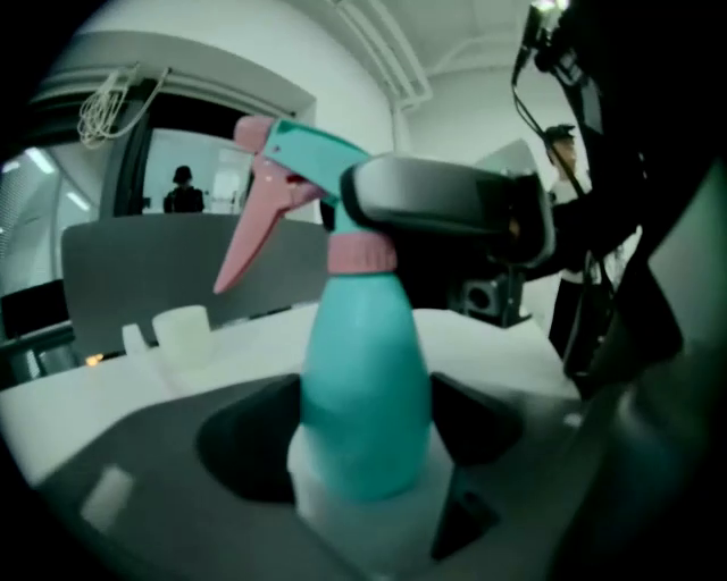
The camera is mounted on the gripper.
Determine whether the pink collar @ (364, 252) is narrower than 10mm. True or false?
False
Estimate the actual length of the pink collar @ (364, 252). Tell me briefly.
Maybe 36mm.
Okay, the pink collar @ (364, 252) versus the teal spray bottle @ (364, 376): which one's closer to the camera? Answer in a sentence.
The teal spray bottle sits closer.
